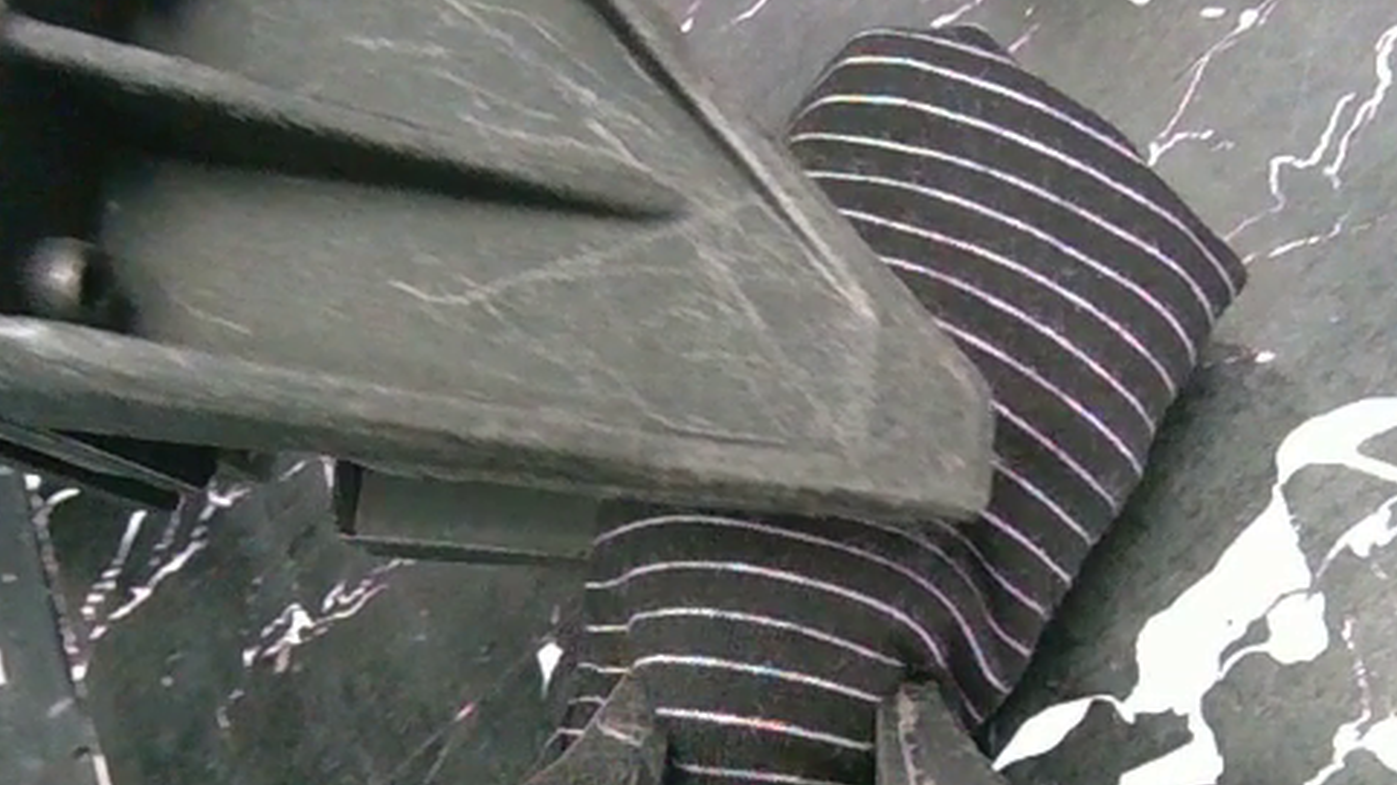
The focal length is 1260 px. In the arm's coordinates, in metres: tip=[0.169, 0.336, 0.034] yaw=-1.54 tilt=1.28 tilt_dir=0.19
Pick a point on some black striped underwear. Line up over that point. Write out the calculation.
Black striped underwear: at (769, 618)
Going straight down, the gripper lands at: (785, 694)
Gap right in the image ≈ 0.013 m
Gap up in the image ≈ 0.001 m
Image right, in the arm's axes = (cos(yaw), sin(yaw)) = (cos(-1.54), sin(-1.54)) = (0.031, -1.000)
Image up, in the arm's axes = (-sin(yaw), cos(yaw)) = (1.000, 0.031)
Move = gap right × image right + gap up × image up = 0.013 × (0.031, -1.000) + 0.001 × (1.000, 0.031) = (0.001, -0.013) m
New position = tip + move = (0.169, 0.336) + (0.001, -0.013) = (0.170, 0.323) m
Length of the move = √(0.001² + (-0.013)²) = 0.013 m
Lined up to begin with (within 0.02 m)? 0.013 < 0.02, so yes
